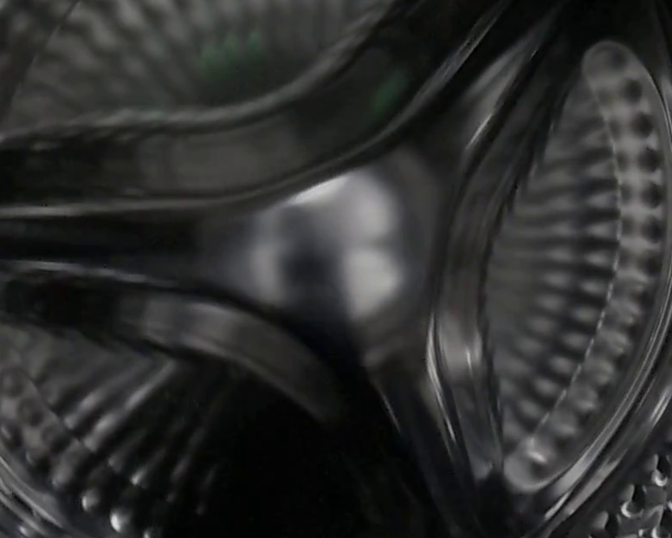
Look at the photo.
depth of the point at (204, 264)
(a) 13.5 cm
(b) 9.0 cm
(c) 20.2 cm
c
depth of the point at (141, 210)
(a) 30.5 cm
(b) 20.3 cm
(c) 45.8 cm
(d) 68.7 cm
b
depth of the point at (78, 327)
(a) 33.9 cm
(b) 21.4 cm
b
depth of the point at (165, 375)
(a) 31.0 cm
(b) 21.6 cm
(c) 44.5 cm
b
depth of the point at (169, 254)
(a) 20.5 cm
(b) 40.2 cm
a
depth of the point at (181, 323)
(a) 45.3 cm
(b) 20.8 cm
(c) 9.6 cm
b
